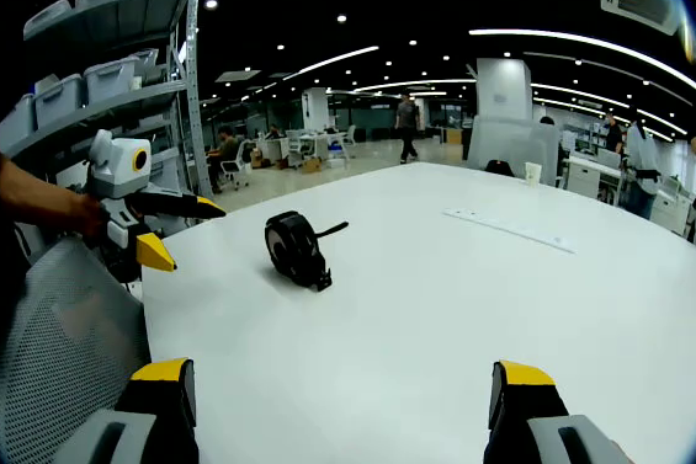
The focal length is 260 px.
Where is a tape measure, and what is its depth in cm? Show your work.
Pixel: (295, 246)
Opposite edges: (292, 280), (307, 221)
Size in pixels = √((307 - 292)² + (280 - 221)²) = 61 px
Physical size ≈ 8.1 cm
Distance from the camera = focal length · physical size / size in pixels = 260 · 8.1 / 61 = 34.5 cm
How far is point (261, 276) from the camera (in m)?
0.363
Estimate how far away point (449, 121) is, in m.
5.198
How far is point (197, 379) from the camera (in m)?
0.194
